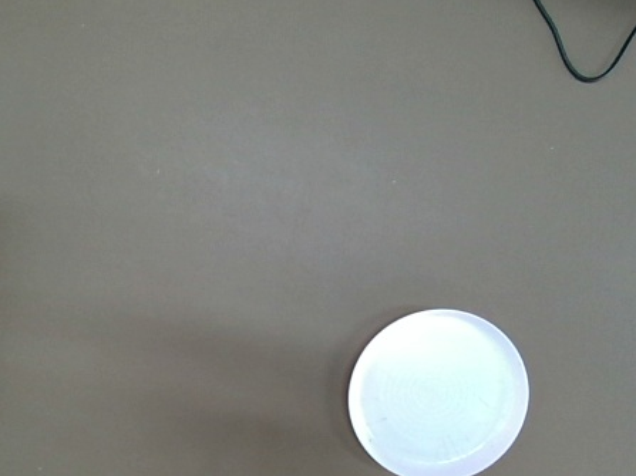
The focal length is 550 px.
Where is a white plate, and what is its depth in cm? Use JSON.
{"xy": [438, 388], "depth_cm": 58.6}
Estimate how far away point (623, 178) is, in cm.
55.5
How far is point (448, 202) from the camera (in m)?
0.564
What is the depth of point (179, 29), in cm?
55.0
